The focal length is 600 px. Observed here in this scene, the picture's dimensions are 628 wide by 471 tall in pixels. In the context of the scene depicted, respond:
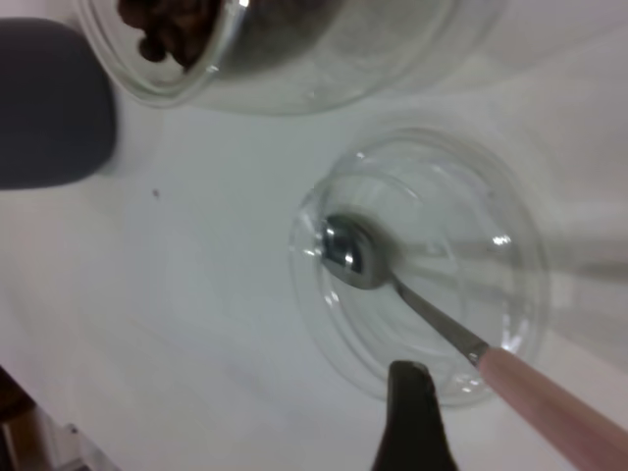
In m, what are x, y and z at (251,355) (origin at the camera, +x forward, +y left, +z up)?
(0.295, 0.028, -0.057)

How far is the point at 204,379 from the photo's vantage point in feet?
1.119

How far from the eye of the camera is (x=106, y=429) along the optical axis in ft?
1.637

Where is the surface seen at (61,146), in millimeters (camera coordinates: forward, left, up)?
(321, 132, 50)

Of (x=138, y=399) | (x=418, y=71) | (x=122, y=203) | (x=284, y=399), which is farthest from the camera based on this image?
(x=138, y=399)

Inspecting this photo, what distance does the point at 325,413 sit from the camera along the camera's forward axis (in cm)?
26.1

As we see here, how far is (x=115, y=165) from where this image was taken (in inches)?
14.19

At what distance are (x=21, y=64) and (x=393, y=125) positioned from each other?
0.212m

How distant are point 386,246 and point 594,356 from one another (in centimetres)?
7.4

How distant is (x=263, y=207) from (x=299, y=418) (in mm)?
99

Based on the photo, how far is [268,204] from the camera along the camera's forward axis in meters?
0.255

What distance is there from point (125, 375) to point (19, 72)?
226 millimetres

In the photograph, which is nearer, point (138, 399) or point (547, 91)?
point (547, 91)

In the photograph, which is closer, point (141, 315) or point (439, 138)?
point (439, 138)

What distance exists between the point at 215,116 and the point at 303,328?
0.103m

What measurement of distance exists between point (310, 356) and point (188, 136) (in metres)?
0.121

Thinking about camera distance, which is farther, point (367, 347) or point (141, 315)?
point (141, 315)

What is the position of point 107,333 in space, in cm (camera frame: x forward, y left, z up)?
(44.3, 14.8, -6.8)

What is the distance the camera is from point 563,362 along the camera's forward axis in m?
0.170

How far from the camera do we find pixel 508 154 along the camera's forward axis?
0.167 metres

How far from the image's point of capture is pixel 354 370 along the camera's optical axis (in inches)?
9.40

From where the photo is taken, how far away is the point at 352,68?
0.201m

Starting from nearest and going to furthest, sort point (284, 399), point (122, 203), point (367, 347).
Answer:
1. point (367, 347)
2. point (284, 399)
3. point (122, 203)
